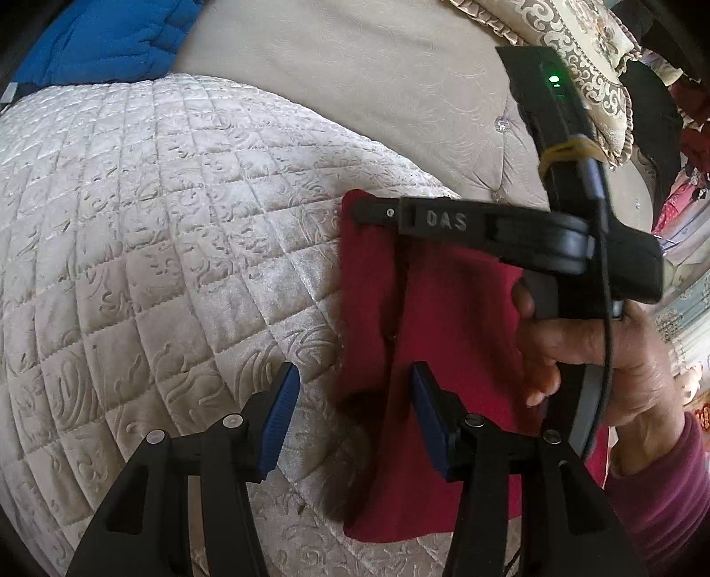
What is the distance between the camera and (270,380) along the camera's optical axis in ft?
0.39

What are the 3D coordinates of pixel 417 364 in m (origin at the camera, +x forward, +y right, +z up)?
(0.117, 0.028, -0.030)

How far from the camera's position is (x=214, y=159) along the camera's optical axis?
0.539ft

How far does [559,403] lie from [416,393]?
0.273 feet

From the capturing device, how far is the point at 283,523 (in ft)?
0.28

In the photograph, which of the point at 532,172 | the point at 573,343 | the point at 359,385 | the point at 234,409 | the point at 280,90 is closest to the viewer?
the point at 573,343

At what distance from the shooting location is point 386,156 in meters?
0.30

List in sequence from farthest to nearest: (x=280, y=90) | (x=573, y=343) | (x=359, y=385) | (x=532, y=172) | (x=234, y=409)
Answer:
(x=532, y=172) → (x=280, y=90) → (x=359, y=385) → (x=234, y=409) → (x=573, y=343)

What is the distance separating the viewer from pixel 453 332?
0.15 metres

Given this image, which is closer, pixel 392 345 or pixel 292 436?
pixel 292 436

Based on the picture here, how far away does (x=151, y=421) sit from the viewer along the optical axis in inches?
3.19

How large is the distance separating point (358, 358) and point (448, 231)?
7.6cm

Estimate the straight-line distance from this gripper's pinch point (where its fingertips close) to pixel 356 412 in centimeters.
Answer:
2.4

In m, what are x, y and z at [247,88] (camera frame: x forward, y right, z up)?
(0.257, -0.140, 0.271)

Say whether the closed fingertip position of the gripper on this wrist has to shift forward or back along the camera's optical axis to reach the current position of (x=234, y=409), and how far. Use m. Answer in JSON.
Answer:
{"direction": "back", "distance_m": 0.027}

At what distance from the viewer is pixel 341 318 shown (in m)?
0.16

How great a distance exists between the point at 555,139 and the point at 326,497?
17.7 cm

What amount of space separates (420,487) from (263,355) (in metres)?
0.10

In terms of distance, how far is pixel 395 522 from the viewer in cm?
9.3

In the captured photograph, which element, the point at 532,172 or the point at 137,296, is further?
the point at 532,172

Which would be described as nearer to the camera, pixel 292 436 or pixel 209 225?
pixel 292 436

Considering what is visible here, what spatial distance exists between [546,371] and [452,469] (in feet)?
0.26

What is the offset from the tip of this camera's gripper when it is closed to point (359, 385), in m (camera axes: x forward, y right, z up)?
(-0.002, 0.002, -0.008)

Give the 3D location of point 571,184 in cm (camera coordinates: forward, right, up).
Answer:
(6.7, 7.6, 4.0)

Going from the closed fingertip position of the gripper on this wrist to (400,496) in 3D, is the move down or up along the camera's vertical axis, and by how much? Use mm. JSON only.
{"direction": "down", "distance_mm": 57}

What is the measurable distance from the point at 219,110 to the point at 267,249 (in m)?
0.18

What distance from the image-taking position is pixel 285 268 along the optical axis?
0.15m
